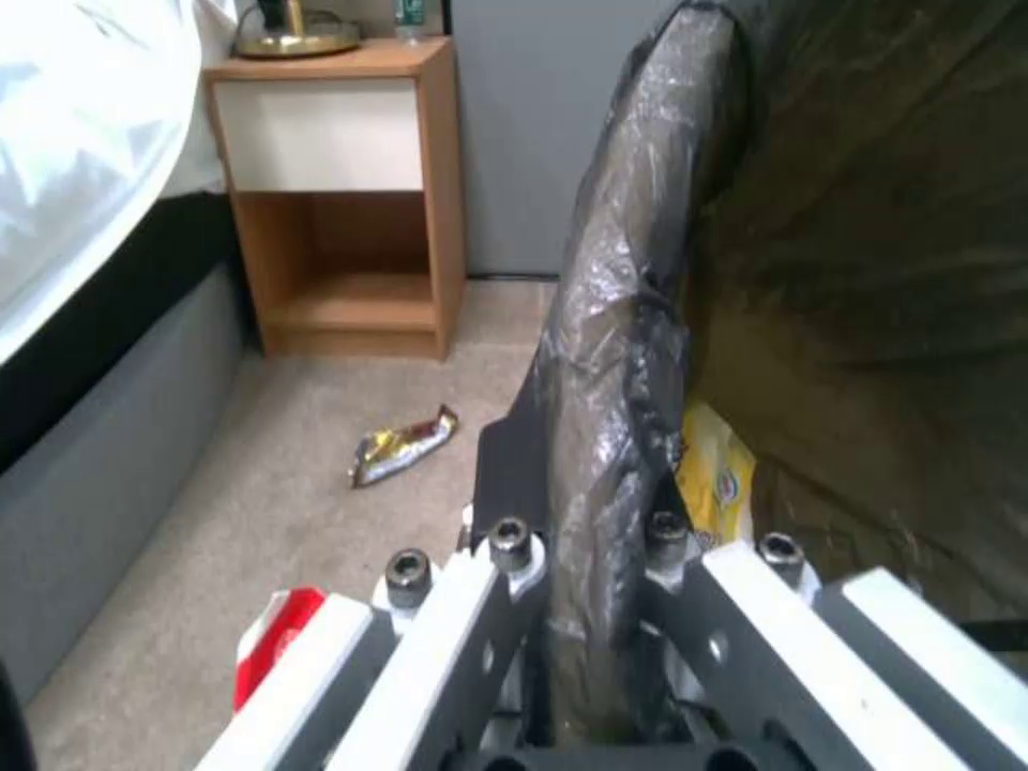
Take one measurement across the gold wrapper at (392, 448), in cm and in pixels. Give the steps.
True size ≈ 19.0 cm
Edge pixels: (352, 467), (457, 419)
Apparent size = √((457 − 352)² + (467 − 419)²) = 115 px
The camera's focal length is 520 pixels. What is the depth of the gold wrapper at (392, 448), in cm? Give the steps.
Distance from the camera = focal length × true size ÷ apparent size = 520 × 19.0 ÷ 115 = 85.9 cm
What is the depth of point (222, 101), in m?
0.885
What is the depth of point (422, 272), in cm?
122.6
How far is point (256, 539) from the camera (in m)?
0.762
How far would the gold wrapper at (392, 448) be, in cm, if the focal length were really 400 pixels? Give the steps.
Distance from the camera = focal length × true size ÷ apparent size = 400 × 19.0 ÷ 115 = 66.1 cm
